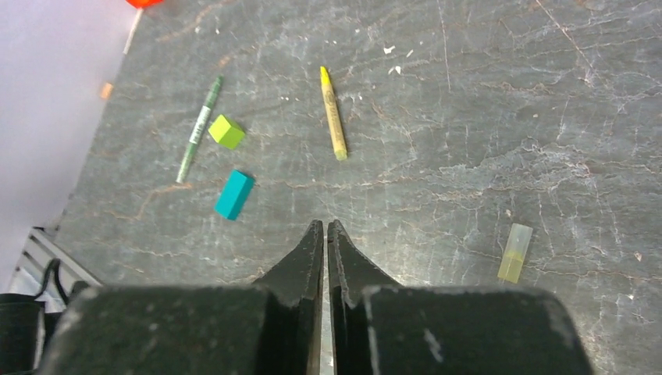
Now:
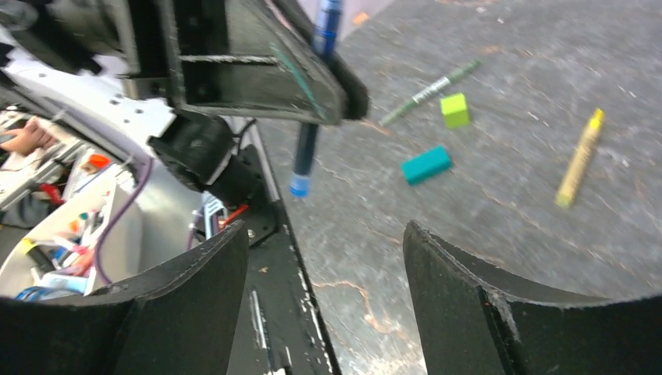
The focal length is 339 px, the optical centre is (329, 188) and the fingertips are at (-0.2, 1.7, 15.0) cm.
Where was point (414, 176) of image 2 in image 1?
[231, 210]
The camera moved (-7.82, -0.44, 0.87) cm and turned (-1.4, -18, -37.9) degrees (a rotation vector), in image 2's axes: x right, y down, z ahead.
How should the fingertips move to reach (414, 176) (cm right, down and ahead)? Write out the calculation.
Match in image 1: (231, 210)
Lens distortion: small
With the camera's turn undone = (231, 210) rotated by (1.4, 18, 37.9) degrees = (342, 173)
Disparity in x = 342 - 414 = -72 px
Pixels from centre = 342 - 329 = 13 px
Depth = (focal length * move right - pixels from centre * move ahead) / disparity = (339 * (-7.82) - 13 * 0.87) / (-72) = (-2650.98 - 11.31) / (-72) = -2662.29 / (-72) = 37.0 cm
Right of the camera = (x - centre x) * depth / focal length = (414 - 329) * 37.0 / 339 = 9.3 cm
Down from the camera = (y - centre y) * depth / focal length = (176 - 188) * 37.0 / 339 = -1.3 cm
From the fingertips = (right, down, depth) - fingertips = (9.3, -1.3, 37.0) - (-0.2, 1.7, 15.0) = (9.5, -3.0, 22.0) cm
Between the fingers? no
